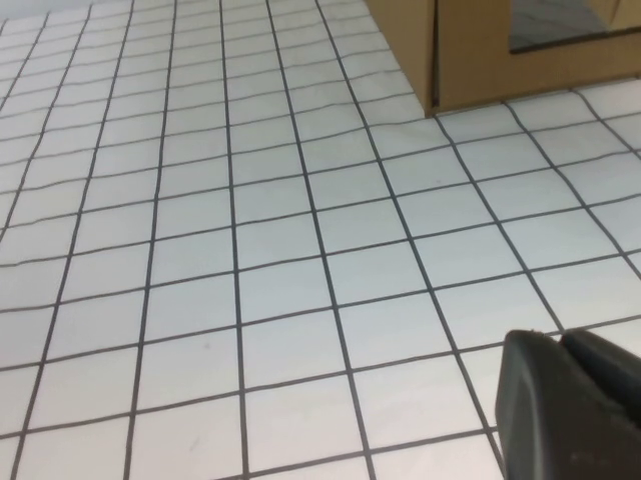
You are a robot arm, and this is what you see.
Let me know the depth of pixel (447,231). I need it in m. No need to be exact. 0.33 m.
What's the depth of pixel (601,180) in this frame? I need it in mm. 344 mm.
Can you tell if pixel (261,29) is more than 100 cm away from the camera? No.
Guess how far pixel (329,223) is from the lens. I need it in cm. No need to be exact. 34 cm.
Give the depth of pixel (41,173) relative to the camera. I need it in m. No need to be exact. 0.42 m.
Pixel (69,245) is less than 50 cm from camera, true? Yes.
